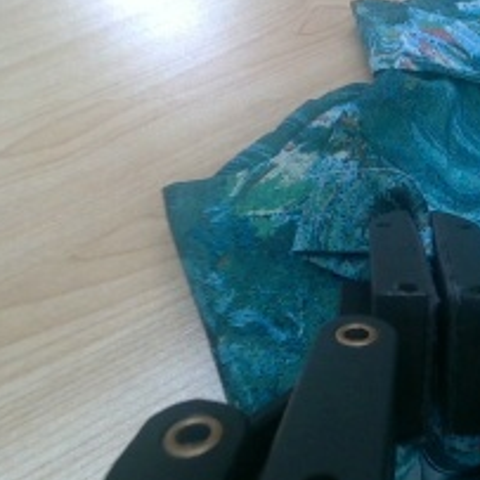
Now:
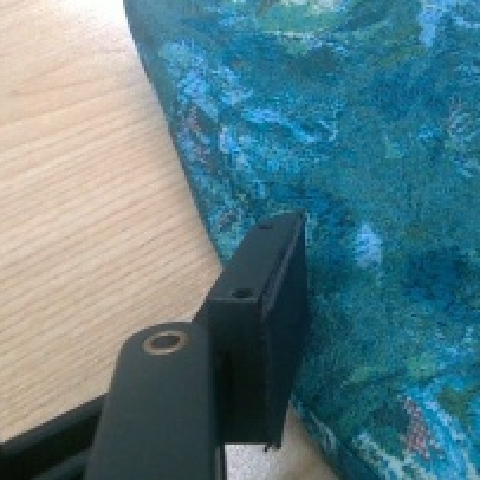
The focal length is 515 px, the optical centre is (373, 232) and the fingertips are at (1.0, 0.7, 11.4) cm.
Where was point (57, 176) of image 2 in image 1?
[120, 351]
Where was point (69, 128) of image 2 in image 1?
[126, 300]
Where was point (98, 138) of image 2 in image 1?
[152, 313]
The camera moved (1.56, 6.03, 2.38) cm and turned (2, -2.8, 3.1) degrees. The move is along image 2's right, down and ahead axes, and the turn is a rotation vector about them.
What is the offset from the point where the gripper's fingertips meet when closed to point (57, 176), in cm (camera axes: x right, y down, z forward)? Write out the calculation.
Same point in image 1: (120, 351)
Lens distortion: small
With the camera's turn undone = (120, 351) rotated by (-2, 2.8, -3.1) degrees = (156, 380)
Shift in y = 380 - 176 = 204 px
Pixels from centre = 380 - 232 = 148 px
Depth = (focal length * move down - pixels from centre * move ahead) / shift = (515 * 6.03 - 148 * 2.38) / 204 = (3105.45 - 352.24) / 204 = 2753.21 / 204 = 13.5 cm
Right of the camera = (x - centre x) * depth / focal length = (57 - 373) * 13.5 / 515 = -8.3 cm
Down from the camera = (y - centre y) * depth / focal length = (176 - 232) * 13.5 / 515 = -1.5 cm
From the fingertips = (right, down, depth) - fingertips = (-8.3, -1.5, 13.5) - (1.0, 0.7, 11.4) = (-9.3, -2.2, 2.1) cm
If I closed now, would that point be between the fingertips? no
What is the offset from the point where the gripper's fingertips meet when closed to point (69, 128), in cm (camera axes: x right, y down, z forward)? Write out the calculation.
Same point in image 1: (126, 300)
Lens distortion: small
With the camera's turn undone = (126, 300) rotated by (-2, 2.8, -3.1) degrees = (159, 329)
Shift in y = 329 - 128 = 201 px
Pixels from centre = 329 - 232 = 97 px
Depth = (focal length * move down - pixels from centre * move ahead) / shift = (515 * 6.03 - 97 * 2.38) / 201 = (3105.45 - 230.86) / 201 = 2874.59 / 201 = 14.3 cm
Right of the camera = (x - centre x) * depth / focal length = (69 - 373) * 14.3 / 515 = -8.4 cm
Down from the camera = (y - centre y) * depth / focal length = (128 - 232) * 14.3 / 515 = -2.9 cm
From the fingertips = (right, down, depth) - fingertips = (-8.4, -2.9, 14.3) - (1.0, 0.7, 11.4) = (-9.4, -3.6, 2.9) cm
If I closed now, would that point be between the fingertips? no
